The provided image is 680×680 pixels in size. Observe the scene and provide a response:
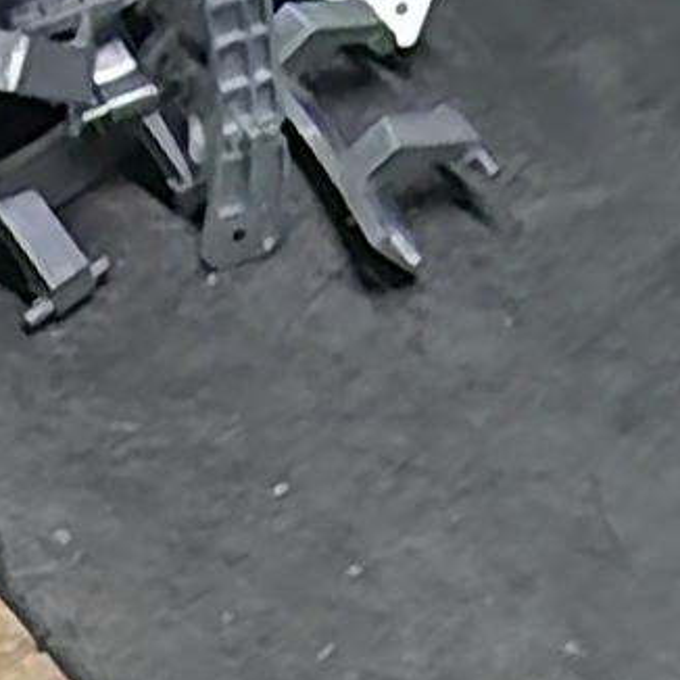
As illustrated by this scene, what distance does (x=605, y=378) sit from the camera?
1.725ft

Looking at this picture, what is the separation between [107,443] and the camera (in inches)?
18.68

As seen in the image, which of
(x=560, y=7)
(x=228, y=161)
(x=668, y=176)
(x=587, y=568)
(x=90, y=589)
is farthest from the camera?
(x=560, y=7)

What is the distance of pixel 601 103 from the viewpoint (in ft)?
2.06

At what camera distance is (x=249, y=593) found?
17.41 inches

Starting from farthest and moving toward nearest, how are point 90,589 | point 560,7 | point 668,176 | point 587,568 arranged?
1. point 560,7
2. point 668,176
3. point 587,568
4. point 90,589

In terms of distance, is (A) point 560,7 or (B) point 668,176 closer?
(B) point 668,176

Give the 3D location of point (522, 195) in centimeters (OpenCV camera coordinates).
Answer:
(6.9, -5.4, 58.5)

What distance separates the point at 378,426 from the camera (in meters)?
0.49

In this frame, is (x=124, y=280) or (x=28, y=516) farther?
(x=124, y=280)

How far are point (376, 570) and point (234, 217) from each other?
0.15 meters

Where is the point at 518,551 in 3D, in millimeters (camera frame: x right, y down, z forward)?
(56, 66, 471)

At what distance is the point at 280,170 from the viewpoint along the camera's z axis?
535 mm

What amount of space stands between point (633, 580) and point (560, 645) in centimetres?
3.7

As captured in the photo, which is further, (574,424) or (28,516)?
(574,424)

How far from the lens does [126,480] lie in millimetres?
465

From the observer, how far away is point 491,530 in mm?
475

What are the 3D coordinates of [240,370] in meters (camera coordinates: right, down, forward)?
(-0.034, 0.010, 0.509)

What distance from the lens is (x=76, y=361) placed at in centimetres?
49.8

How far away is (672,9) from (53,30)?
0.31 metres

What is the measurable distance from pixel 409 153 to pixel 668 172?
0.12 metres

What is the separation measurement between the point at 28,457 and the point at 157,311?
83mm

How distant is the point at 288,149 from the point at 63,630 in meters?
0.20
